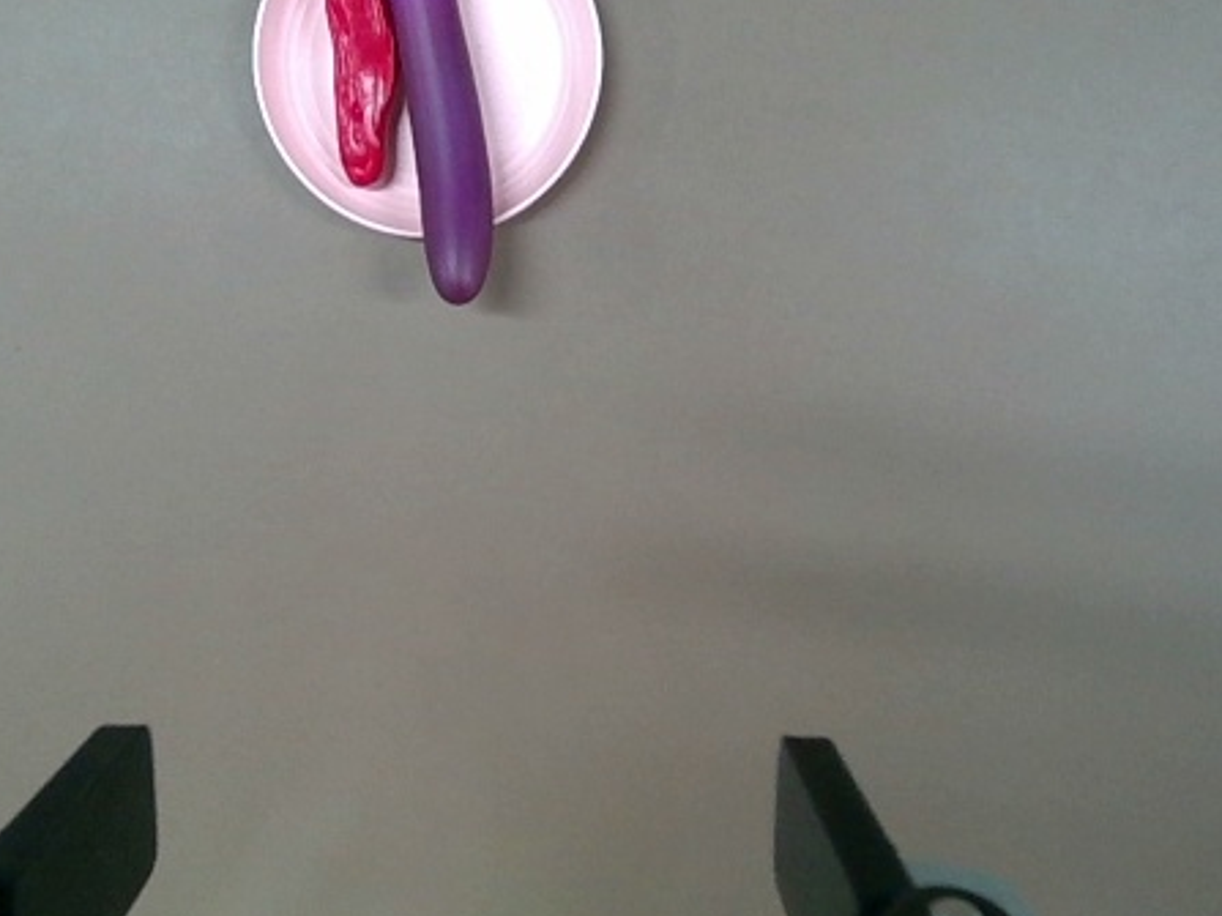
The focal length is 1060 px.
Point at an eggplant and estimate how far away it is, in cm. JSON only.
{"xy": [444, 99], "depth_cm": 57.1}
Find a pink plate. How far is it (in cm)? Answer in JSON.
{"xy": [528, 4], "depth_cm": 61.1}
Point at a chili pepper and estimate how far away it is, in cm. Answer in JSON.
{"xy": [356, 9], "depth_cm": 57.9}
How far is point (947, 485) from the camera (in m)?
0.654
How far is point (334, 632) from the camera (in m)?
0.678
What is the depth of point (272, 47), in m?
0.609
